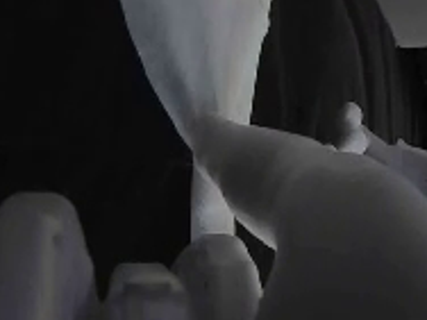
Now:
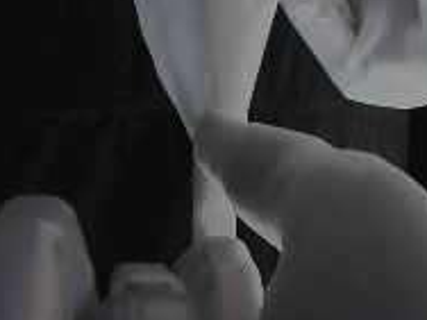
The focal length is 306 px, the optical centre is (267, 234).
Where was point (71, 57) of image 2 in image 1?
[116, 101]
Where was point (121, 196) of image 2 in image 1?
[145, 246]
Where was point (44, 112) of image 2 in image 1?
[84, 146]
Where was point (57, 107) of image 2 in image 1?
[97, 145]
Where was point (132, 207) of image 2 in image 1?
[155, 259]
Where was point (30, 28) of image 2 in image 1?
[82, 62]
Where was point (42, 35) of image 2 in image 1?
[92, 71]
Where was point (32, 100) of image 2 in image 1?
[74, 132]
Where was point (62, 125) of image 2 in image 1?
[99, 164]
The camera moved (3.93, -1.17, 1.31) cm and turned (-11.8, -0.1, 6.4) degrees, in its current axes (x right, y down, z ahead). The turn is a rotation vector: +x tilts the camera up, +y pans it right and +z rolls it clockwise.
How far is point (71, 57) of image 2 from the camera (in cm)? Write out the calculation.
Match in image 1: (116, 101)
Lens distortion: too large to triangulate
Depth ≈ 39.5 cm
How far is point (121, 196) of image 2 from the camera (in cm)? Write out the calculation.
Match in image 1: (145, 246)
Lens distortion: too large to triangulate
Depth ≈ 51.1 cm
